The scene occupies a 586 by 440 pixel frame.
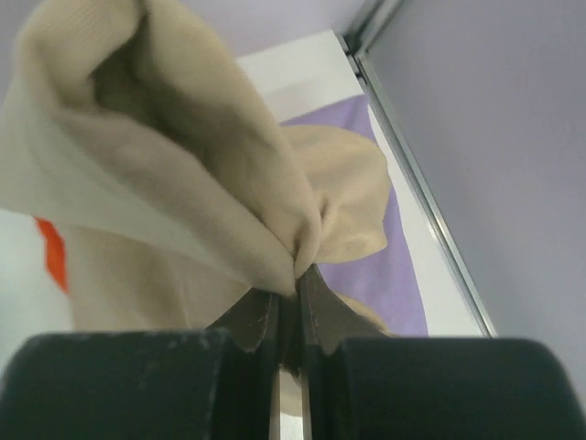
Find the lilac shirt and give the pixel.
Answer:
(394, 266)

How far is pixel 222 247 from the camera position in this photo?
100 mm

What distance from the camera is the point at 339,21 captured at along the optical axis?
39.3cm

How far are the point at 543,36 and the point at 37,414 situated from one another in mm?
341

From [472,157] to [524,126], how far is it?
0.201ft

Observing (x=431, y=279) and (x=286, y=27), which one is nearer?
(x=286, y=27)

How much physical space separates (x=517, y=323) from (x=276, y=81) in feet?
1.252

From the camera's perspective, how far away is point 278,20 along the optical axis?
1.144 feet

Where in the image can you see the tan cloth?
(183,174)

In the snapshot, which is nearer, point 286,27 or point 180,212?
point 180,212

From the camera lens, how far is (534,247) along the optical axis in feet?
1.104

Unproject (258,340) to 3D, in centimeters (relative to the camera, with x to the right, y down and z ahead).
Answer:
(-0.7, 2.3, 6.8)

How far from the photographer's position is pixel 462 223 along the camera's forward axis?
0.402 m

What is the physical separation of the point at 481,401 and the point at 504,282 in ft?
1.366

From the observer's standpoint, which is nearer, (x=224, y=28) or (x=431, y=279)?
(x=224, y=28)

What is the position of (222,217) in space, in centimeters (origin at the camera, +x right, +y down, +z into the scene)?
(-2.1, -0.1, 10.2)

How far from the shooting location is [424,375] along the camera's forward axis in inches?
1.20

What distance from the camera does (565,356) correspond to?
0.355 meters

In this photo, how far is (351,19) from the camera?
39.7cm
